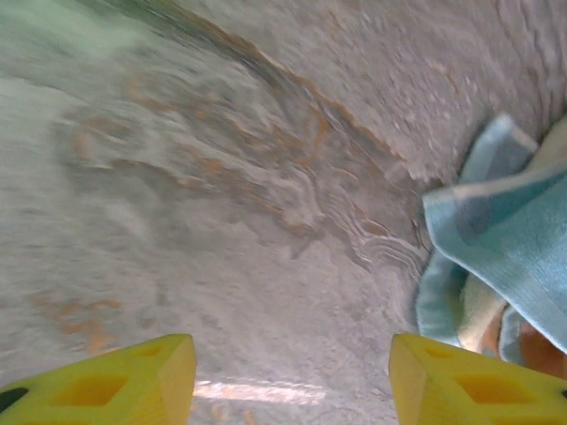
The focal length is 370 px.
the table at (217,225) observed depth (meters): 0.144
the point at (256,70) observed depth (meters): 0.144
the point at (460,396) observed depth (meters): 0.061
